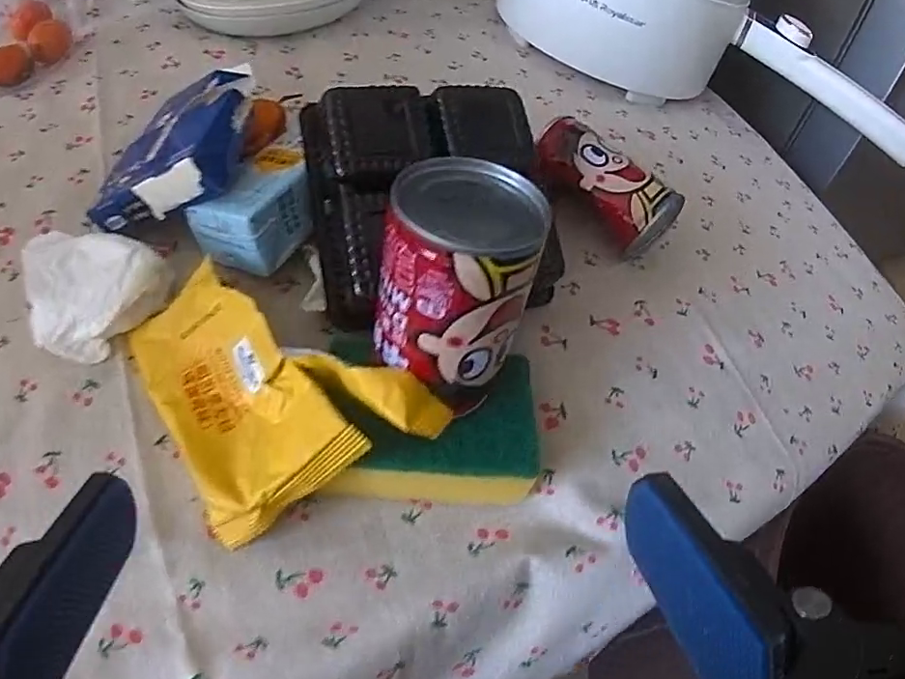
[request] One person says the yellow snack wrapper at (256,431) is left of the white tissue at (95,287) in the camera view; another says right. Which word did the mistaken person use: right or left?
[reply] left
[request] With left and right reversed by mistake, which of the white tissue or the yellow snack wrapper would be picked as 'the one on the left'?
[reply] the yellow snack wrapper
